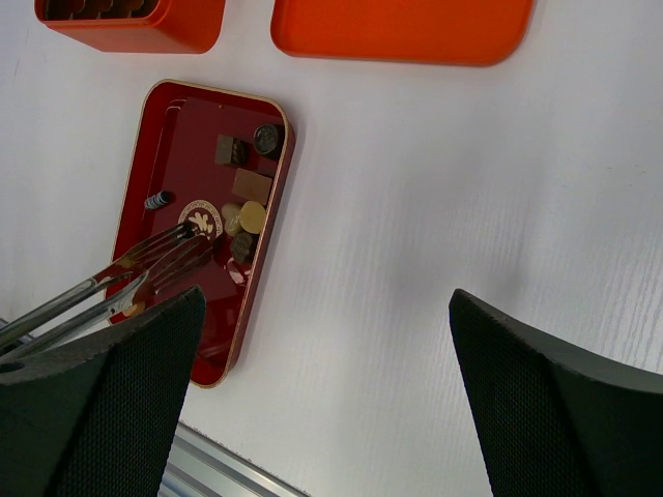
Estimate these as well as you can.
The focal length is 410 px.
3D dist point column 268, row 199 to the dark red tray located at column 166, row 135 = 14.4 cm
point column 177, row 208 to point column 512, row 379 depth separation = 27.3 cm
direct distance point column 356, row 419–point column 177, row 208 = 24.0 cm
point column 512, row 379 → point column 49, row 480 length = 9.8 cm
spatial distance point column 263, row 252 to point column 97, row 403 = 23.7 cm
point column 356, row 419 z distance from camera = 29.0 cm
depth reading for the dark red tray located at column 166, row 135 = 37.6 cm
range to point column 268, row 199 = 30.8 cm
